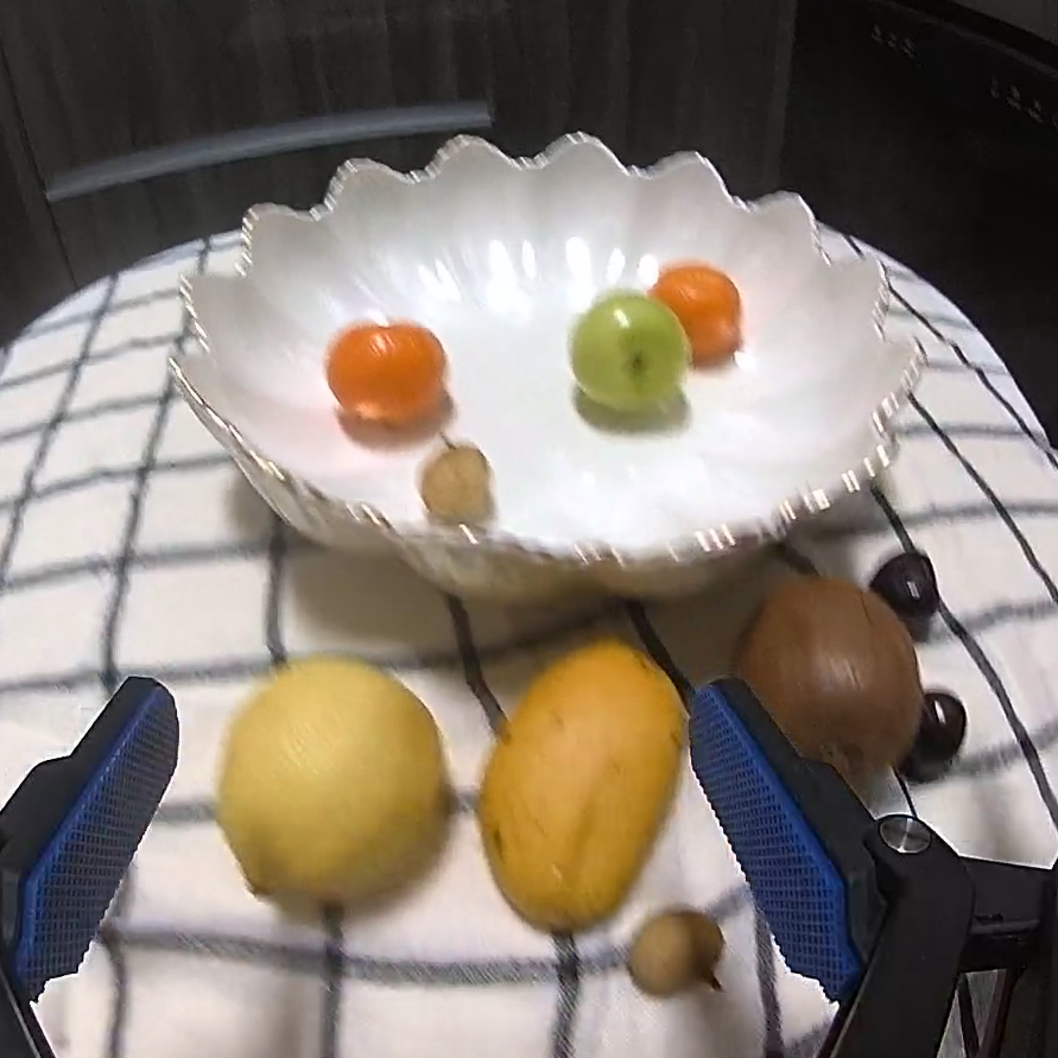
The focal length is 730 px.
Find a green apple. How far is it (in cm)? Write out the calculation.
Location: (625, 348)
Endpoints: (629, 292), (629, 413)
Span in pixels = 413 - 292 = 121 px
True span ≈ 4.7 cm
Distance = focal length * true span / span in pixels = 730 * 4.7 / 121 = 28.4 cm
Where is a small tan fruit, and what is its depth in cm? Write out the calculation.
Location: (454, 481)
Endpoints: (420, 482), (492, 488)
Span in pixels = sqrt((492 - 420)^2 + (488 - 482)^2) = 72 px
True span ≈ 2.4 cm
Distance = focal length * true span / span in pixels = 730 * 2.4 / 72 = 24.3 cm
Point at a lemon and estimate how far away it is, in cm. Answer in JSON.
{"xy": [334, 779], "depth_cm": 15.3}
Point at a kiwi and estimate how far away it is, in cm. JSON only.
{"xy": [828, 671], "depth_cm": 16.3}
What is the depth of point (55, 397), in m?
0.348
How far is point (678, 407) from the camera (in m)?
0.297
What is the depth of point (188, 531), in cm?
27.5
